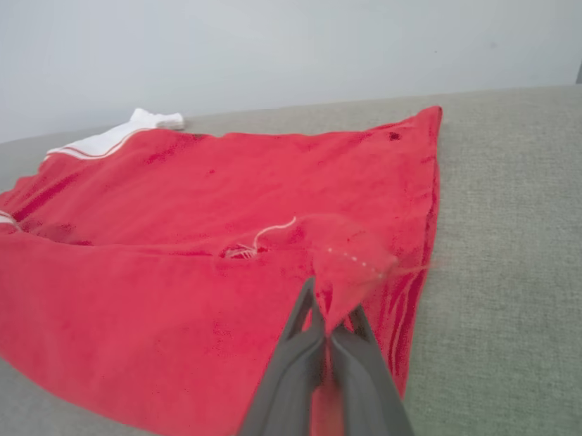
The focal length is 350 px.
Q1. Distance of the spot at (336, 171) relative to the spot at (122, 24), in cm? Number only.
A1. 44.3

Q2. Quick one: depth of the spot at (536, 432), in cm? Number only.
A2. 13.2

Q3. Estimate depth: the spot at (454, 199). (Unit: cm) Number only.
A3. 21.8

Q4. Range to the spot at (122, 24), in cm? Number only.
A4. 51.1

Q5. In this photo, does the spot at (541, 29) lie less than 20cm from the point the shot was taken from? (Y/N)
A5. N

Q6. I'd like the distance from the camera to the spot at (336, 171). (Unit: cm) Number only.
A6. 25.4

